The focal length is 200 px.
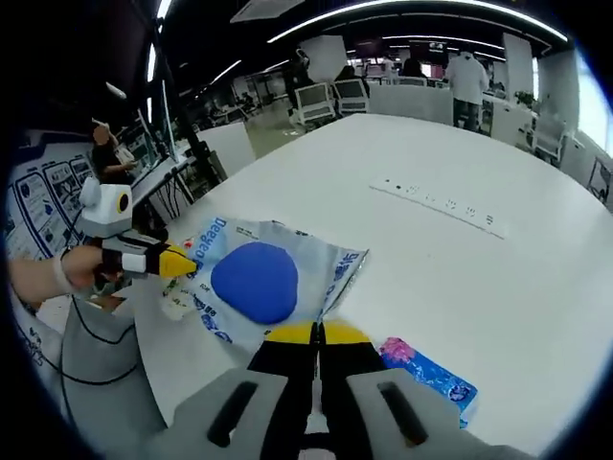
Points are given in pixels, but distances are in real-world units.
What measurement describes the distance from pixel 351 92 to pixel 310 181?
2639 millimetres

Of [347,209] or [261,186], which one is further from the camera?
[261,186]

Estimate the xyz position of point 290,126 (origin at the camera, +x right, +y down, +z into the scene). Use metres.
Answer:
(-0.538, -2.280, 3.920)

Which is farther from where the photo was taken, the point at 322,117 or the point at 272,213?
the point at 322,117

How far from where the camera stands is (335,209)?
373mm

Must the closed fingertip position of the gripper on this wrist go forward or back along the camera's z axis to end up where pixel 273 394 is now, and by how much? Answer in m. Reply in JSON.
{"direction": "back", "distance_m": 0.080}

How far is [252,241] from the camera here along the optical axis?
0.212 metres

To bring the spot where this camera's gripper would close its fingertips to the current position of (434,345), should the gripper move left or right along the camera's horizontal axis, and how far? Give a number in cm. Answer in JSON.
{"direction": "right", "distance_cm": 12.0}

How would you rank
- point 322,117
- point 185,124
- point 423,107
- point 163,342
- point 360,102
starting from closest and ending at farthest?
1. point 163,342
2. point 185,124
3. point 423,107
4. point 360,102
5. point 322,117

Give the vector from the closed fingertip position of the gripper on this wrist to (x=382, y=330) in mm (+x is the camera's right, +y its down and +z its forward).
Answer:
(65, 55, 73)

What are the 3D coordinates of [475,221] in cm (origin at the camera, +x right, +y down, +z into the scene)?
(27.8, -1.9, 27.0)

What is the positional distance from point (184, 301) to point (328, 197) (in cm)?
32.7

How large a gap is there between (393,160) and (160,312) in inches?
24.64

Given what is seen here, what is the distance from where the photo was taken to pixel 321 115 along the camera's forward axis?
2.588 metres

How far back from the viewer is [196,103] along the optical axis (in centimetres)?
392.9

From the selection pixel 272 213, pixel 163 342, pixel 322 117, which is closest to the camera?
pixel 163 342

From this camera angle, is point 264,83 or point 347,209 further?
point 264,83

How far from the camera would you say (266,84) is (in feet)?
14.581

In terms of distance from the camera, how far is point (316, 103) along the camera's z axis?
248.3 centimetres

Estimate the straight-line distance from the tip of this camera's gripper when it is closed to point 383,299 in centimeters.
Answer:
12.6

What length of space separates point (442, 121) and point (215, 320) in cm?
107.2

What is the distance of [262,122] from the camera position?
448.7 centimetres

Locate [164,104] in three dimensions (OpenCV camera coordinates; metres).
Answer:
(-0.395, -0.333, 0.333)

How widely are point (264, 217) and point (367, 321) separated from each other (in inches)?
11.30

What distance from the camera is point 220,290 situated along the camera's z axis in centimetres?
18.0

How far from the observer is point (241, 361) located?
7.87 inches

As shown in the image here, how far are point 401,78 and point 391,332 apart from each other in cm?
260.0
